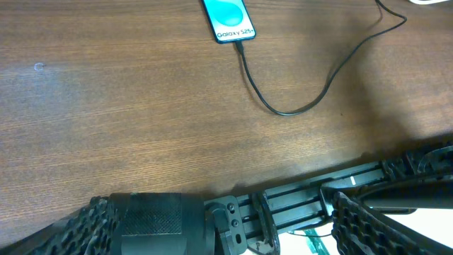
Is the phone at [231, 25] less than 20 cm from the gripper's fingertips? no
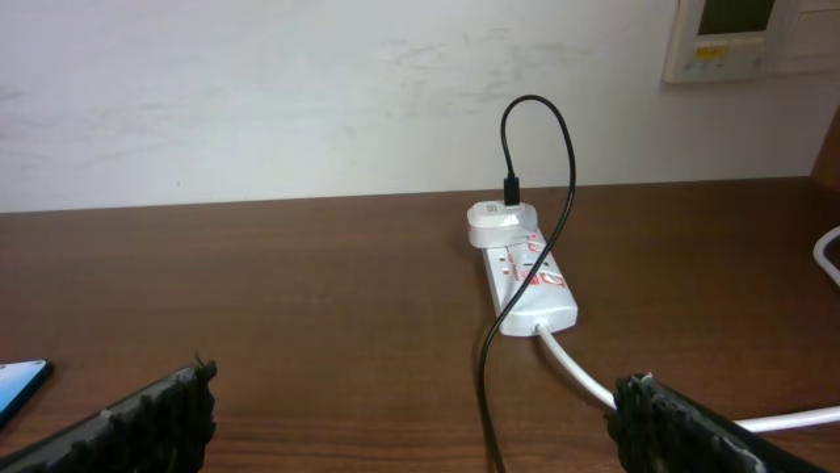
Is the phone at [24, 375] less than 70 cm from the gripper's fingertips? yes
